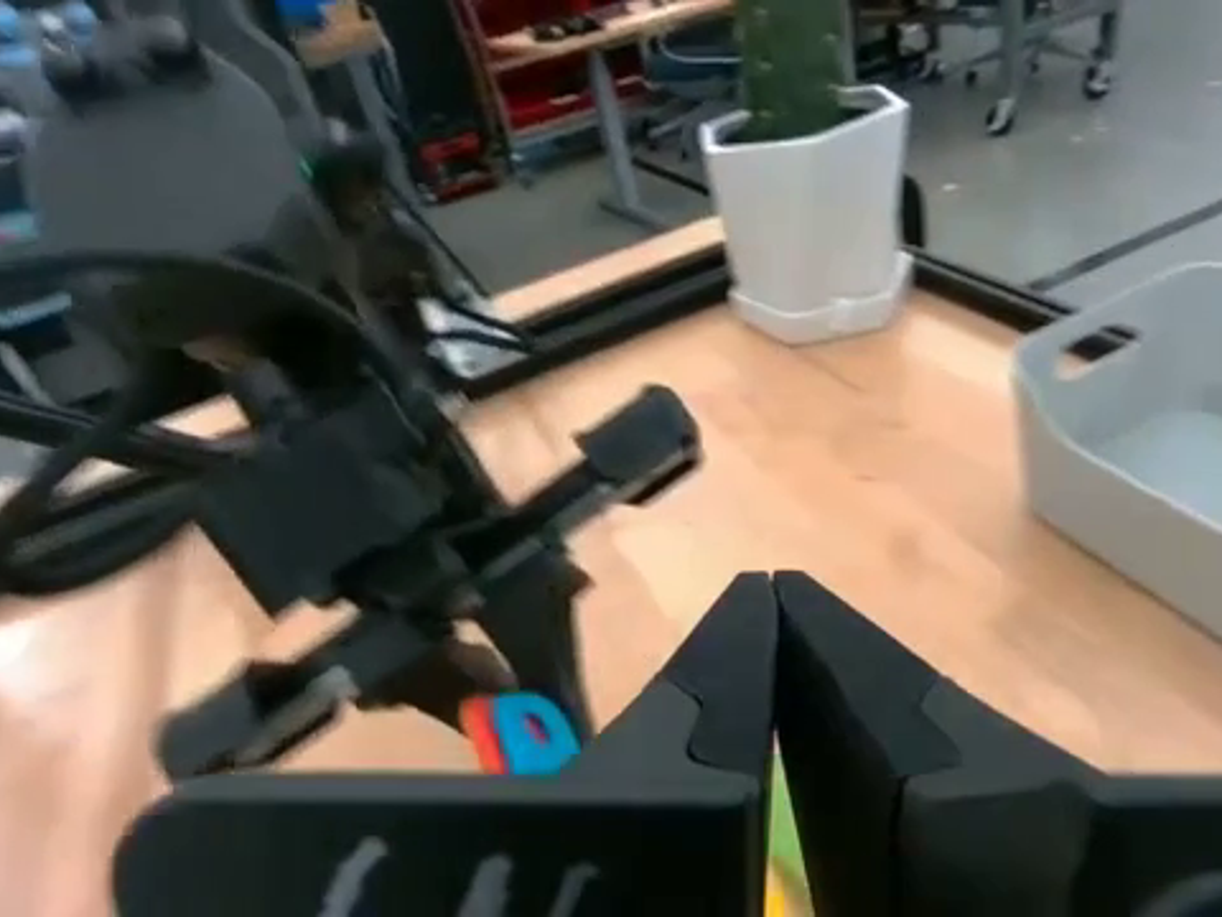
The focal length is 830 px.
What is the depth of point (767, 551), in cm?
40.5
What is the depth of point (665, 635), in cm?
37.3
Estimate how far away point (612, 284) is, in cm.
66.0
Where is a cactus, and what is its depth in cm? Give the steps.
Position in the image: (798, 92)
Opposite edges: (742, 71), (843, 71)
Apparent size = 843 - 742 = 101 px
Real size ≈ 6.2 cm
Distance from the camera = focal length × real size / apparent size = 830 × 6.2 / 101 = 51.0 cm
